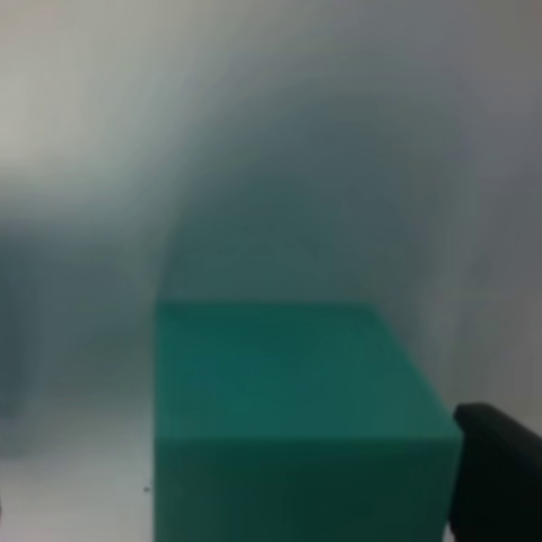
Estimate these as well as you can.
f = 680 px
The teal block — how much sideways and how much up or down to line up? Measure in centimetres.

It needs 1.1 cm right and 1.8 cm up.

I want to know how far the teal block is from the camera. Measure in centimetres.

Its depth is about 9.4 cm.

